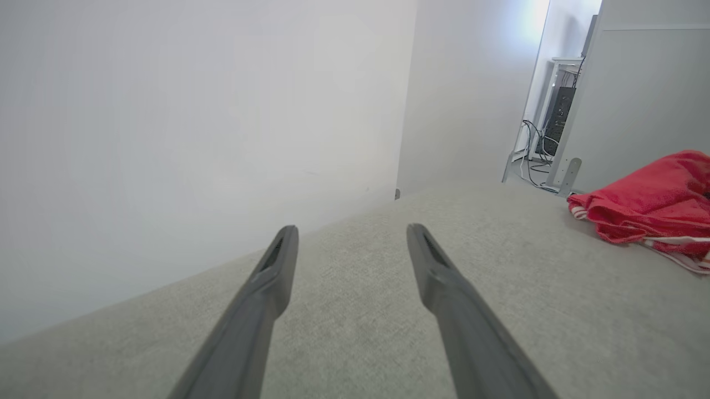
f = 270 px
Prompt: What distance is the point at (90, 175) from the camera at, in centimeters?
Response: That's 29.2cm.

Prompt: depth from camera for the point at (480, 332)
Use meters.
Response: 0.065m or so.

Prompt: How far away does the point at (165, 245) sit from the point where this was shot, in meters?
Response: The camera is 0.368m from the point at (165, 245).

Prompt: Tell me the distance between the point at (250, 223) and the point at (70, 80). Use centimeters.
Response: About 27.2cm.

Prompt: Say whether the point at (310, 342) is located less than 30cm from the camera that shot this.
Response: Yes.

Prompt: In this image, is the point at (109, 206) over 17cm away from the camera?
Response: Yes.

